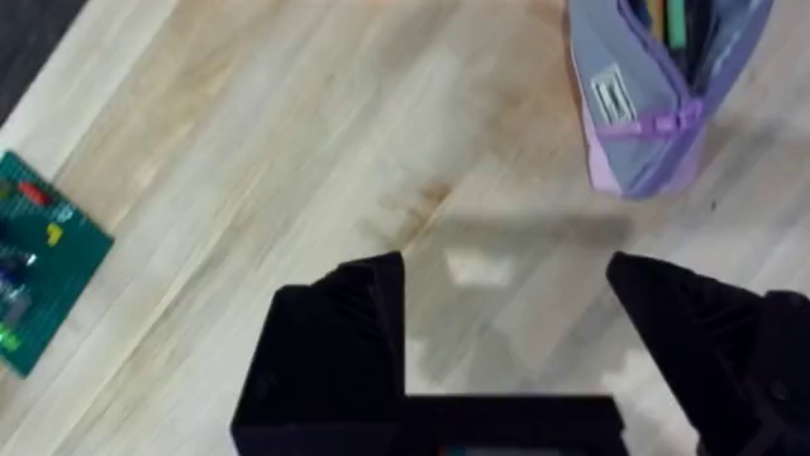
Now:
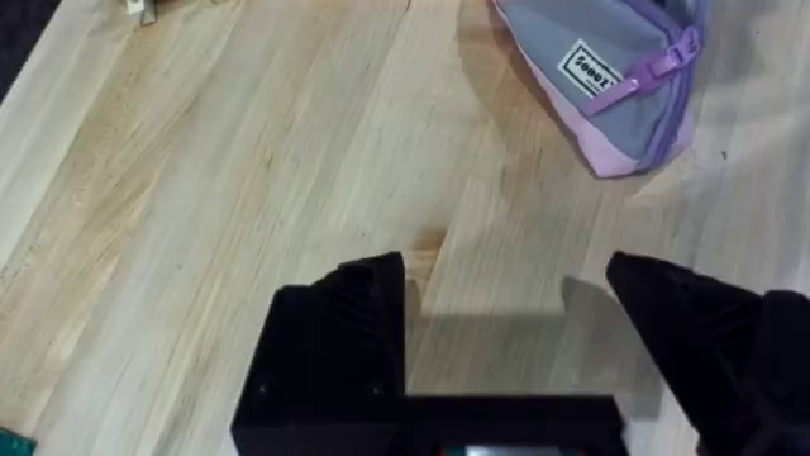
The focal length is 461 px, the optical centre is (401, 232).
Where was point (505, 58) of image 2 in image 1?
[563, 46]
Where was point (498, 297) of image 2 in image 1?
[471, 255]
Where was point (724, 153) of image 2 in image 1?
[714, 204]
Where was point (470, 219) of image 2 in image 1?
[474, 186]
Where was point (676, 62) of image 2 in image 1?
[672, 126]
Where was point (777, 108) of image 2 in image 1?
[787, 179]
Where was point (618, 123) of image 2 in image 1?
[620, 152]
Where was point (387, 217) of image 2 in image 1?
[409, 161]
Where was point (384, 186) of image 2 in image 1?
[415, 133]
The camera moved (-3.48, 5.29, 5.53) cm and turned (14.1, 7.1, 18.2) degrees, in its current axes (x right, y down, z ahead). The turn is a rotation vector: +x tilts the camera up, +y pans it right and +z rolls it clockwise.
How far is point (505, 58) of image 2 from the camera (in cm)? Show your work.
In image 1: (563, 46)
Lens distortion: small
Without the rotation = (563, 46) rotated by (-14.1, -7.1, -18.2) degrees = (451, 142)
Parallax in y = 142 − 58 = 84 px
Pixels from centre = 142 − 232 = -90 px
Depth = (focal length × move down − pixels from centre × move ahead) ÷ parallax = (461 × 5.29 − (-90) × 5.53) ÷ 84 = (2438.69 − (-497.7)) ÷ 84 = 2936.39 ÷ 84 = 35.0 cm
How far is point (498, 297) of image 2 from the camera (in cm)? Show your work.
In image 1: (471, 255)
Lens distortion: small
Without the rotation = (471, 255) rotated by (-14.1, -7.1, -18.2) degrees = (438, 355)
Parallax in x = 438 − 498 = -60 px
Pixels from centre = 438 − 401 = 37 px
Depth = (focal length × move right − pixels from centre × move ahead) ÷ parallax = (461 × (-3.48) − 37 × 5.53) ÷ (-60) = (-1604.28 − 204.61) ÷ (-60) = -1808.89 ÷ (-60) = 30.1 cm
